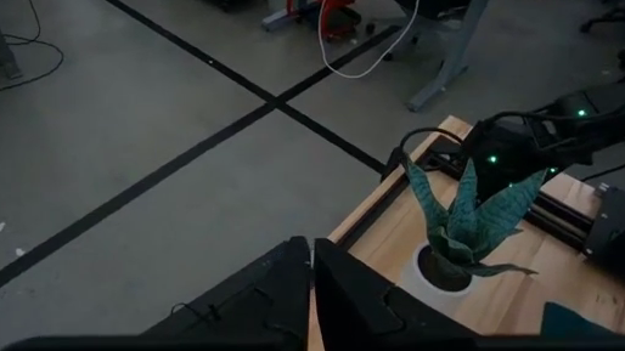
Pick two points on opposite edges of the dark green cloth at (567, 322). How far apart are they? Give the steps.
Real span ≈ 10.3 cm
Endpoints: (542, 318), (608, 329)
Apparent span = sqrt((608 - 542)^2 + (329 - 318)^2) = 67 px
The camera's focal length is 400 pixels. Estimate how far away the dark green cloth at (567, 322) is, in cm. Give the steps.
Depth = focal length * real span / apparent span = 400 * 10.3 / 67 = 61.5 cm
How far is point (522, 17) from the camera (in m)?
3.31
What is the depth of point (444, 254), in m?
0.50
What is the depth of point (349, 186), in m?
1.92
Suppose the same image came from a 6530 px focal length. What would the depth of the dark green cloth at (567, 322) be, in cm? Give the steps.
Depth = focal length * real span / apparent span = 6530 * 10.3 / 67 = 1003.9 cm
